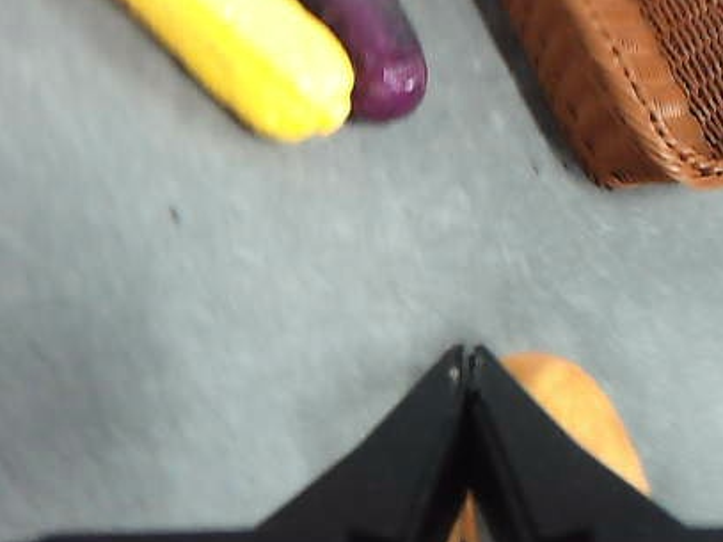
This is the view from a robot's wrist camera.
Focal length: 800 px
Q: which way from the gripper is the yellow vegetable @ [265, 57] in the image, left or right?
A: left
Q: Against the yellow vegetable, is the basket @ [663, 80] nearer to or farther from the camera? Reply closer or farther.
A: farther
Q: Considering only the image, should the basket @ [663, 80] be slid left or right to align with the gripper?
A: left
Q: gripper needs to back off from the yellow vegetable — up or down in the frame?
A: down
